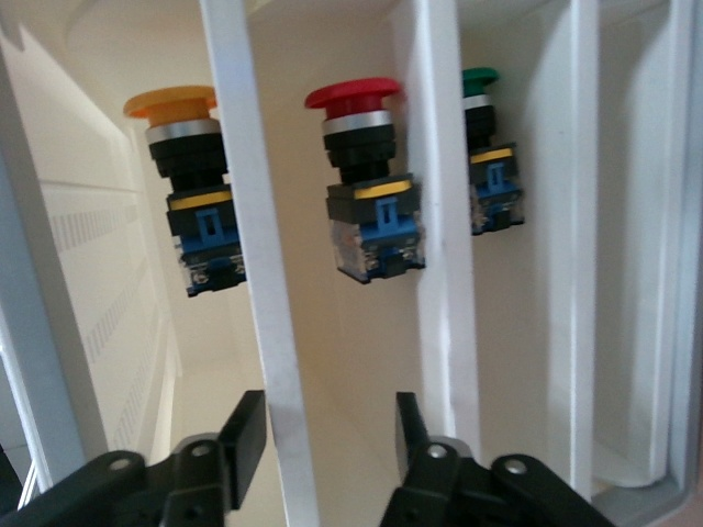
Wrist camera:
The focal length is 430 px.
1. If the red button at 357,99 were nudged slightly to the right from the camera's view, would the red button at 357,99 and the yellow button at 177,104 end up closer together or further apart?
further apart
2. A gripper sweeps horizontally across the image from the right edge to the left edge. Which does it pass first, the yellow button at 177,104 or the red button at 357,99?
the red button
